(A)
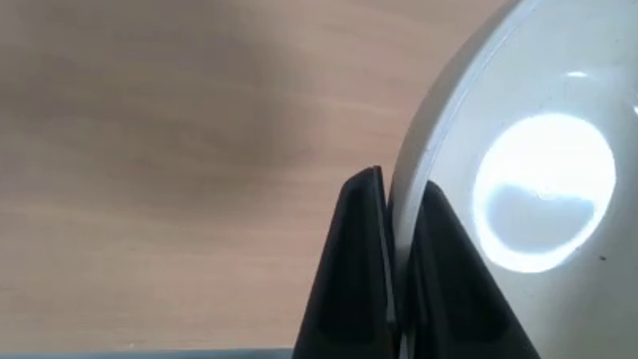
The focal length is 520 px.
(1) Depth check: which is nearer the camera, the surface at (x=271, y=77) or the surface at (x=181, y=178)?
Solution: The surface at (x=181, y=178)
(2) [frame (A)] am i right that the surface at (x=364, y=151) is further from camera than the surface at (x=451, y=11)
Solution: No
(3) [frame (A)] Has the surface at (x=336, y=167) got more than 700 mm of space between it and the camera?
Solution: No
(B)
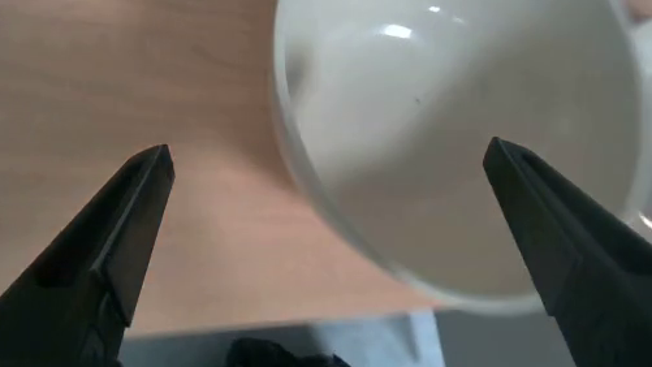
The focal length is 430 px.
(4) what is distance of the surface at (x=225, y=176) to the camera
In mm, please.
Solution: 173 mm
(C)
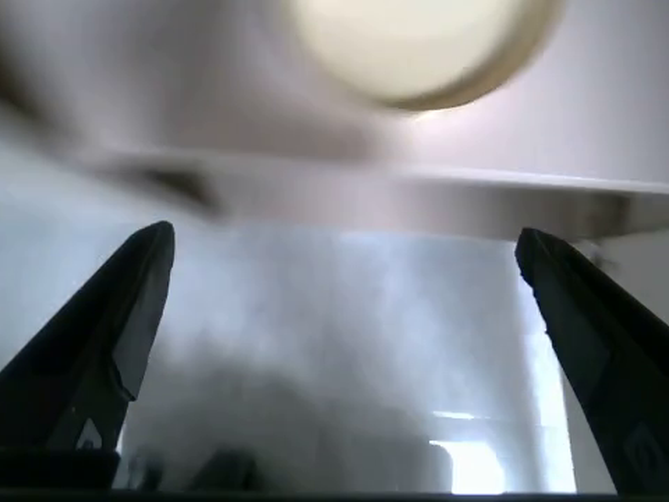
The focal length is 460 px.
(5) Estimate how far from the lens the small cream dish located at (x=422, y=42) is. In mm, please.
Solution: 281 mm
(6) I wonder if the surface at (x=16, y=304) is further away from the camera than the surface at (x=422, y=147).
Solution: Yes
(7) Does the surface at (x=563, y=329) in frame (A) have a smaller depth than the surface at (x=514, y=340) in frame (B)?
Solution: Yes
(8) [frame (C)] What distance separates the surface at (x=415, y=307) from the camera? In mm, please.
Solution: 659 mm
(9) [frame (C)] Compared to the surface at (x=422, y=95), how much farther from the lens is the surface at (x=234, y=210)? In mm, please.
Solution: 295 mm
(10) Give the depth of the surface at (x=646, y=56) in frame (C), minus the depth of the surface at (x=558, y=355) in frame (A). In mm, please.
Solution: 105 mm
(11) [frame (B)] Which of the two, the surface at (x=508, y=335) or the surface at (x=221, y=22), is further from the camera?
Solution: The surface at (x=508, y=335)
